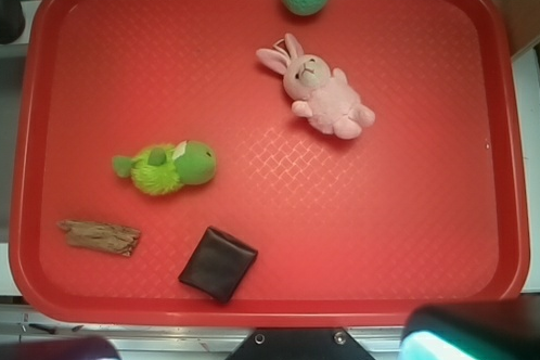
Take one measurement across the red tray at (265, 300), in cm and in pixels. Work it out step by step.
Physical size ≈ 40.2 cm
Opposite edges: (17, 145), (519, 145)
Size in pixels = 519 − 17 = 502 px
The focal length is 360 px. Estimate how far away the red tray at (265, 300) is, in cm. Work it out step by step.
Distance from the camera = focal length × physical size ÷ size in pixels = 360 × 40.2 ÷ 502 = 28.8 cm
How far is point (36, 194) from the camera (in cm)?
27.8
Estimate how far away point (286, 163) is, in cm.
28.5
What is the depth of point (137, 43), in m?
0.293
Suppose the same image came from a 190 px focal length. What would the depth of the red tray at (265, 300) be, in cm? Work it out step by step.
Distance from the camera = focal length × physical size ÷ size in pixels = 190 × 40.2 ÷ 502 = 15.2 cm
